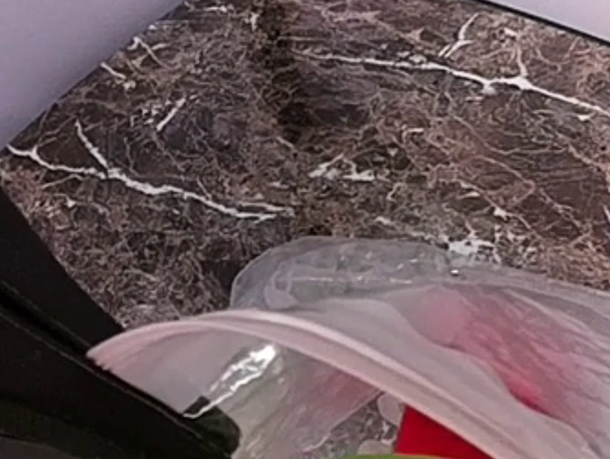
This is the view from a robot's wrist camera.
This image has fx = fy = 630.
* **additional distance pixel x=296, y=170 beyond pixel x=490, y=240 (centimetres):** 6
* **additional distance pixel x=550, y=119 beyond pixel x=581, y=231 (centimetres):** 6
* **additional distance pixel x=598, y=160 beyond pixel x=183, y=432 (centimetres):** 30
* **sensor-to-pixel x=315, y=174 distance (centimetres):** 42
* **pixel x=183, y=432 to pixel x=550, y=119 dist (centimetres):** 40
* **pixel x=490, y=240 / pixel x=598, y=160 distance (centimetres):** 10
